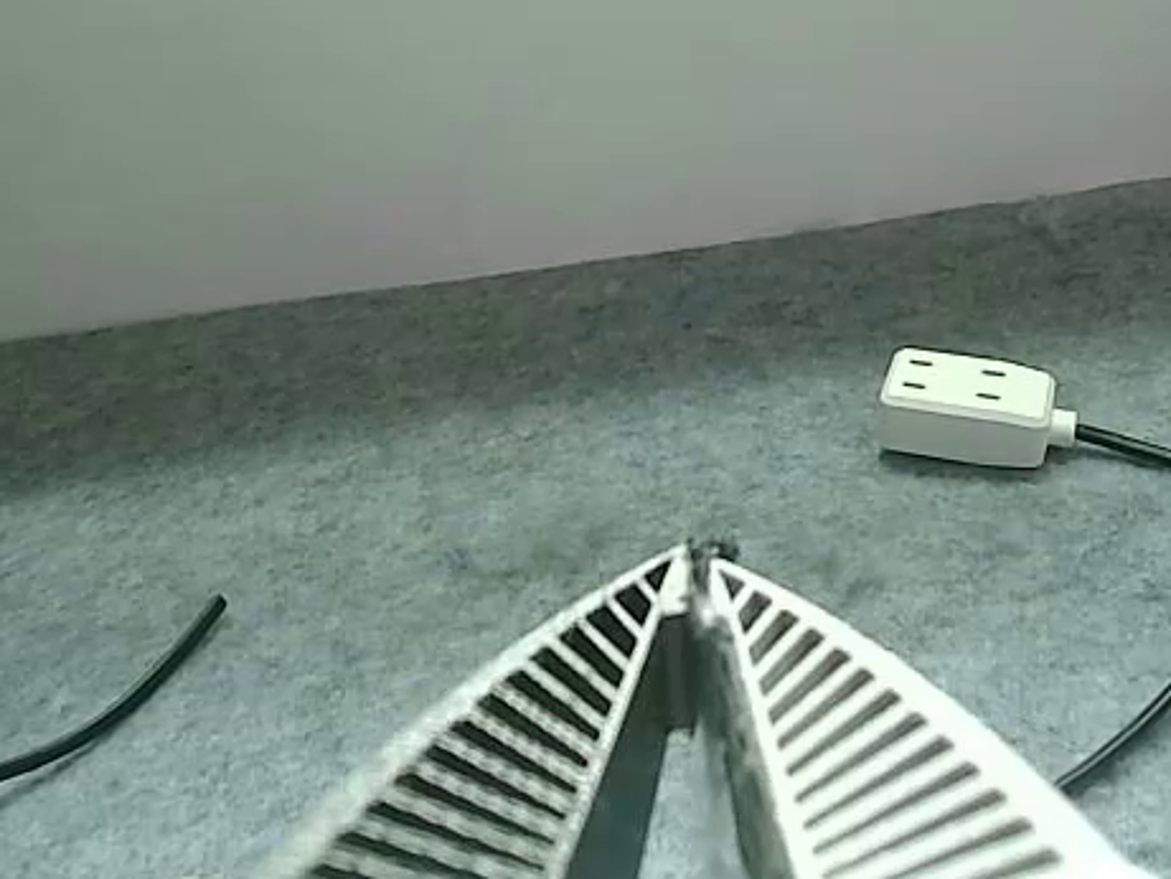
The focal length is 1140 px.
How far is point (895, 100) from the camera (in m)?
0.443
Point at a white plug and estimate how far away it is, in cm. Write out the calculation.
Location: (953, 407)
Opposite edges: (879, 396), (1076, 425)
Size in the image = √((1076 - 879)² + (425 - 396)²) = 199 px
Actual size ≈ 5.7 cm
Depth = focal length × actual size / size in the image = 1140 × 5.7 / 199 = 32.7 cm
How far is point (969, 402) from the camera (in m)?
0.329
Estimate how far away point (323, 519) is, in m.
0.359
